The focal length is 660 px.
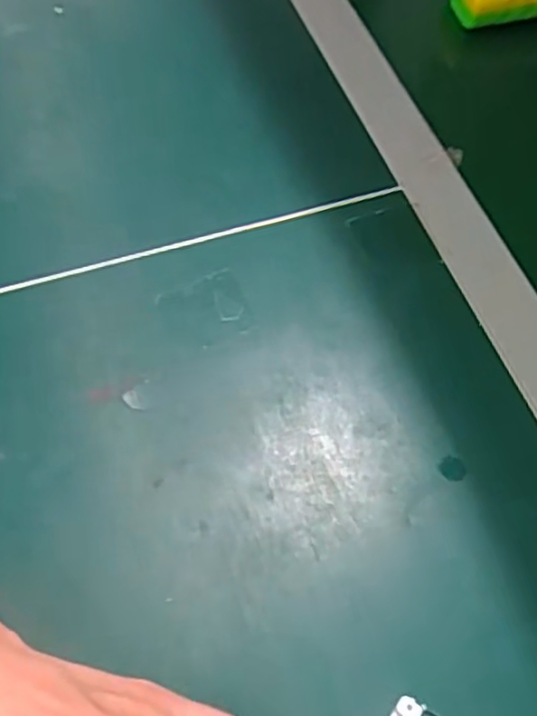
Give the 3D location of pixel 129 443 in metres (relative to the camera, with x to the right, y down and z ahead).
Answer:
(-0.072, 0.044, 0.337)

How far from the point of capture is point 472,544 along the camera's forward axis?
329mm

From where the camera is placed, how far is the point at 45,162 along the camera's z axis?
44.4 cm

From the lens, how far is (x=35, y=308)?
0.367 m

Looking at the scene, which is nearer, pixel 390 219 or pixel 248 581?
pixel 248 581

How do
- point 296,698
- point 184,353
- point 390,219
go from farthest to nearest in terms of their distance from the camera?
1. point 390,219
2. point 184,353
3. point 296,698

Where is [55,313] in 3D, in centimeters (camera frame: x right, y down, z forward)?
(-12.1, -2.5, 36.8)

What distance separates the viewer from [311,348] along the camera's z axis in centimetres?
37.0

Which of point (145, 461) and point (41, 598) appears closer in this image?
point (41, 598)

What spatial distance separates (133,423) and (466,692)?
0.656 feet

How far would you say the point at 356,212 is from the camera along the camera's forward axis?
1.373 ft

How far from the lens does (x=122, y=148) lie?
0.449 meters

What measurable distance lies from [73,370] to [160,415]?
0.054 m

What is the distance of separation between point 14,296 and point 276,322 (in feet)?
0.494

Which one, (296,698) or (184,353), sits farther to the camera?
(184,353)

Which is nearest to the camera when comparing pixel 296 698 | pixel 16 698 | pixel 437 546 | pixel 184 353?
pixel 16 698

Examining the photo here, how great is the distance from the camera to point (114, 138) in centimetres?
44.4

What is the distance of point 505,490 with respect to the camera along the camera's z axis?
0.344 meters

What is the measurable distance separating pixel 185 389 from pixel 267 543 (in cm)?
9.2

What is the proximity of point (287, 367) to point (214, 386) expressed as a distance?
0.138ft

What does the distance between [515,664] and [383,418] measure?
5.05 inches

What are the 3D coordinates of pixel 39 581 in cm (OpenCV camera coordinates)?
(-10.5, 10.2, 29.3)

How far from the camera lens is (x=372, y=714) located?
28.6 centimetres
